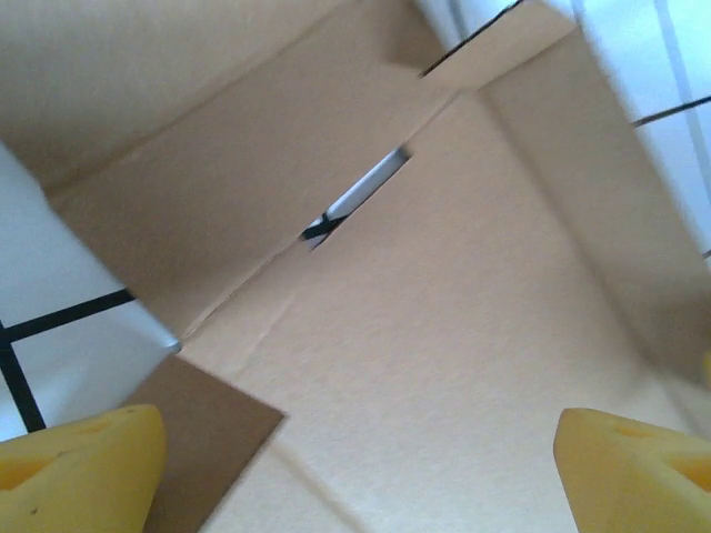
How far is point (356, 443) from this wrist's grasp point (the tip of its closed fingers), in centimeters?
6.7

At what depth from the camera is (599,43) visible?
25.5 cm

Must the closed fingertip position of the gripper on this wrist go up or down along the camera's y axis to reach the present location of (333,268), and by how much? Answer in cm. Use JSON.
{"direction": "up", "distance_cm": 3.4}

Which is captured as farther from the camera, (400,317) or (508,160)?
(508,160)

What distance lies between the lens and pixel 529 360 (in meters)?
0.20

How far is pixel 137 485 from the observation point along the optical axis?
84mm

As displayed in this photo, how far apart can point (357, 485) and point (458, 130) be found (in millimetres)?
150

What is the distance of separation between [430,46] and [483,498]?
0.19m

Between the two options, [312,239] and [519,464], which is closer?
[312,239]

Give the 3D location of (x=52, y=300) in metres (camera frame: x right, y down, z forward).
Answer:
(-0.080, 0.008, 0.116)

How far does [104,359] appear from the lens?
120 millimetres

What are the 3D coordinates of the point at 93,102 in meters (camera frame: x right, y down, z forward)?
(-0.074, -0.048, 0.125)

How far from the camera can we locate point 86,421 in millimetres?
83

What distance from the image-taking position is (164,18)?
0.14 m

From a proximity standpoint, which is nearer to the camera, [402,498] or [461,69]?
[402,498]

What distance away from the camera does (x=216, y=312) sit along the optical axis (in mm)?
136

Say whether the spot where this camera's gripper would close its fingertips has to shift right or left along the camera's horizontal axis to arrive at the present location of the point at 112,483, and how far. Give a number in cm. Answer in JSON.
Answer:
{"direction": "left", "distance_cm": 4.3}

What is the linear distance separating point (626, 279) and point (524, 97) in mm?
109

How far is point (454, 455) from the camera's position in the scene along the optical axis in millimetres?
175

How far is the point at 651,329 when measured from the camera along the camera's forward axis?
239 mm

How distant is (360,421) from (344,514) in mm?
31

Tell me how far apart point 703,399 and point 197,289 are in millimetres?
286

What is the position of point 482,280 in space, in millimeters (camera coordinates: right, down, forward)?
(56, 5, 192)

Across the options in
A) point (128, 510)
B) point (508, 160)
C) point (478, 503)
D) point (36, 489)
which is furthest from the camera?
point (508, 160)

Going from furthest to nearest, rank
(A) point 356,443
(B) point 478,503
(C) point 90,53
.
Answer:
(B) point 478,503 → (A) point 356,443 → (C) point 90,53

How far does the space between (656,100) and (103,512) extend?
0.35m

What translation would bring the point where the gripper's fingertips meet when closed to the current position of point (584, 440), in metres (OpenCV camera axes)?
(0.043, -0.001, -0.010)
